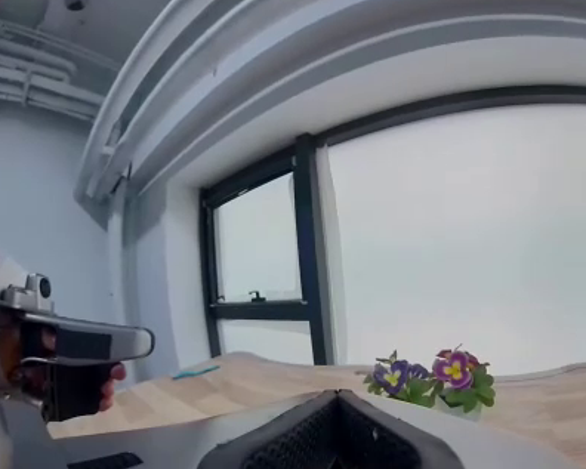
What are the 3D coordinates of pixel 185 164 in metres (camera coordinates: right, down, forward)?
(-0.678, -0.449, 1.406)

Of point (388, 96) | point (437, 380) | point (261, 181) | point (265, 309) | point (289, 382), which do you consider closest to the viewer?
point (437, 380)

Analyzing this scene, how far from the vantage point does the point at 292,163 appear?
122.5 cm

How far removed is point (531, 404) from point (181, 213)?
1.91 m

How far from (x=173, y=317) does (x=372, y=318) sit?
4.057ft

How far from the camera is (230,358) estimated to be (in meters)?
0.84

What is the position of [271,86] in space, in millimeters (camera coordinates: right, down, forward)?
(-122, -709, 1029)

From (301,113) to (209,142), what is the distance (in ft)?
1.84

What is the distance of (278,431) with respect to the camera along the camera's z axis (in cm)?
6.1

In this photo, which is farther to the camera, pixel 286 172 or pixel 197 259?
pixel 197 259

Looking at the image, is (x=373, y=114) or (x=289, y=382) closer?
(x=289, y=382)

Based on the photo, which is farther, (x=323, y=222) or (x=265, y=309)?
(x=265, y=309)

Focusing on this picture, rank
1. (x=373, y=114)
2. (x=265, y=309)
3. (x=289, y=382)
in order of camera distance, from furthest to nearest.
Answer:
(x=265, y=309)
(x=373, y=114)
(x=289, y=382)

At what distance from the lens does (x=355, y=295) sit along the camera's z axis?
3.205ft

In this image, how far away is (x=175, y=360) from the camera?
1.29 m

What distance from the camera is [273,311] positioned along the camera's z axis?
1.20m

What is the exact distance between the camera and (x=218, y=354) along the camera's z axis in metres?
1.46

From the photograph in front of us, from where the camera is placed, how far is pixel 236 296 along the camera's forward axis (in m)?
1.47

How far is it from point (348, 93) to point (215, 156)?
810 mm

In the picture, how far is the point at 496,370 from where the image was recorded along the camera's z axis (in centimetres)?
54.0

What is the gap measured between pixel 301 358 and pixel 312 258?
0.55m

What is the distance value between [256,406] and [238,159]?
1.30 meters

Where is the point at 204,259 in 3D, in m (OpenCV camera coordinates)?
(-0.640, 0.166, 1.606)
